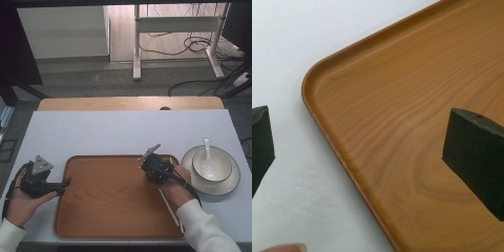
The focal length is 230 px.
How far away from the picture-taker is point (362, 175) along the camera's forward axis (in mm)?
159

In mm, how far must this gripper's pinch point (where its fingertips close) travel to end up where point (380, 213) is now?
66

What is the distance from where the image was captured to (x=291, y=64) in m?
0.205

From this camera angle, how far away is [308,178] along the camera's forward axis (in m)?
0.158

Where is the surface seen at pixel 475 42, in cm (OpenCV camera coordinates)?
(8.8, -7.6, 22.2)

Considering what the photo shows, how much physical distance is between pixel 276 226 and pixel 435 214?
103 millimetres

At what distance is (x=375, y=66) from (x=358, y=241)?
0.459 ft

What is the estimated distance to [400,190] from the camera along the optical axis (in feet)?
0.514

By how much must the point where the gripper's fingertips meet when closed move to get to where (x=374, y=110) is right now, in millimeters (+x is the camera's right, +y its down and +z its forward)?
(4, -14, 72)

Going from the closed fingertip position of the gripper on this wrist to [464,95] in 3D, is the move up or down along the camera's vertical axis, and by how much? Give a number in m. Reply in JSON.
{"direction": "up", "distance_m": 0.027}

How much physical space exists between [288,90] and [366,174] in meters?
0.101

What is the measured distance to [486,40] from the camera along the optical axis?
223mm

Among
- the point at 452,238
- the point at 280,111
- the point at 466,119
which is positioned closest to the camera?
the point at 466,119

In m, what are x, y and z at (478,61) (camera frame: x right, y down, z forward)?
(0.085, -0.056, 0.211)

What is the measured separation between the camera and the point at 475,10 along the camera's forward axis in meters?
0.242

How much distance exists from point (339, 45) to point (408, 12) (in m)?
0.083

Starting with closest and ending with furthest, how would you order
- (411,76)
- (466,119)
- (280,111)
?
(466,119) → (280,111) → (411,76)

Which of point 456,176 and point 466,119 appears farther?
point 456,176

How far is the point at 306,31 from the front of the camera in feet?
0.740

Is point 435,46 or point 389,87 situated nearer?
point 389,87

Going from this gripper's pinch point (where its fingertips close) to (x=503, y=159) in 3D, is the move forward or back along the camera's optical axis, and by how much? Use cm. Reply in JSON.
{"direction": "back", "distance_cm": 2.9}

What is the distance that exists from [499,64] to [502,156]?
0.506ft

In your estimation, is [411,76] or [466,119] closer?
[466,119]

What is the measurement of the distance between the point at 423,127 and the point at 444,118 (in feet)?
0.061

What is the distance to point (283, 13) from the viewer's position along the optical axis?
0.781ft

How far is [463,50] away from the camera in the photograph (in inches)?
8.55

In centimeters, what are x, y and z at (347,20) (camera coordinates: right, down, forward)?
(-3.2, -11.0, 23.5)
